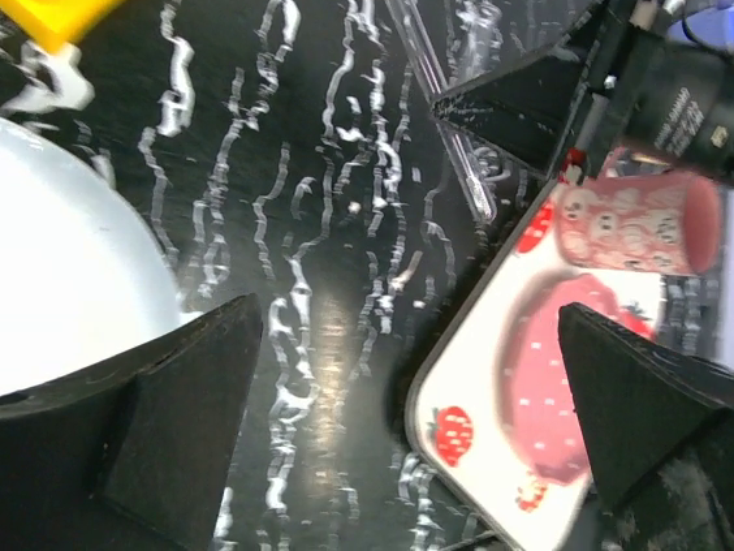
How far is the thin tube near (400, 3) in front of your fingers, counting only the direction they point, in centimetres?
28.2 cm.
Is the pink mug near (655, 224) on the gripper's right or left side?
Right.
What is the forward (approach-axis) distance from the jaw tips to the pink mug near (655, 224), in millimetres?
194 mm.
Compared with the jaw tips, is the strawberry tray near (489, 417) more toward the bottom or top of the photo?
Bottom.
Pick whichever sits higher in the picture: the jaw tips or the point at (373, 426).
The jaw tips.
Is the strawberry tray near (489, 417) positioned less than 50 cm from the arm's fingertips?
Yes.
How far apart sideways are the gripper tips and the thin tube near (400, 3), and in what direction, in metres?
Left by 0.013 m.
